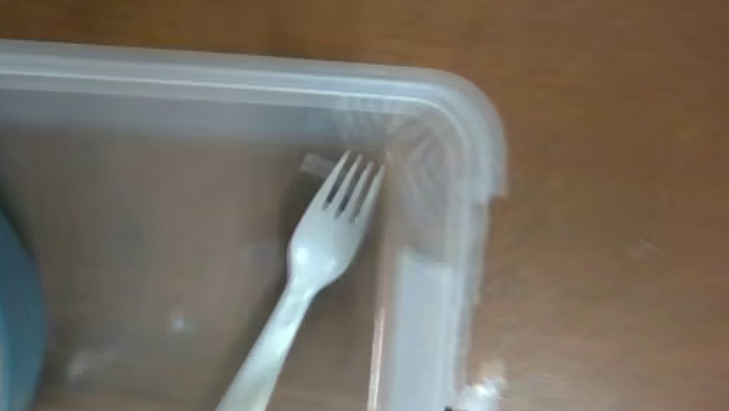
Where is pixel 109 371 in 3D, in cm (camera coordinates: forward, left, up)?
(23.2, 11.1, -7.2)

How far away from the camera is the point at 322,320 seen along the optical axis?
0.793 ft

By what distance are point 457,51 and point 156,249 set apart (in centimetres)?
15.0

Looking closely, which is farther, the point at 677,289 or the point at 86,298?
the point at 677,289

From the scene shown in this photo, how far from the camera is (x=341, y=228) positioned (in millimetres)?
236

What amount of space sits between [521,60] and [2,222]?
21.7 cm

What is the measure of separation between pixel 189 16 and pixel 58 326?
0.142 metres

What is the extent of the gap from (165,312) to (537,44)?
192 millimetres

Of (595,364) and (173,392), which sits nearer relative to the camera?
(173,392)

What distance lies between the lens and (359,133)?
0.784ft

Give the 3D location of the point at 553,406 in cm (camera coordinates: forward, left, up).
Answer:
(25.5, -8.3, -8.9)

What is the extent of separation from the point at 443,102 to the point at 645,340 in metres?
0.177

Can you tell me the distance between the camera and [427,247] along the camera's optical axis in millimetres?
246

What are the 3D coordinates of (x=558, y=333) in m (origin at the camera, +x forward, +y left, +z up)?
(0.254, -0.083, -0.056)

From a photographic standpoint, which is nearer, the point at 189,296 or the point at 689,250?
the point at 189,296

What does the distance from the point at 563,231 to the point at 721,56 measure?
95 millimetres

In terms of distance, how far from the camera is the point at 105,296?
0.230 m

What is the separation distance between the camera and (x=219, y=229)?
23.4 cm

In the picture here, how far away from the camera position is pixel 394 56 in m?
0.239

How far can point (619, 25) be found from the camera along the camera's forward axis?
24.9 cm

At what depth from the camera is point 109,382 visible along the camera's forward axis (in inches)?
9.15
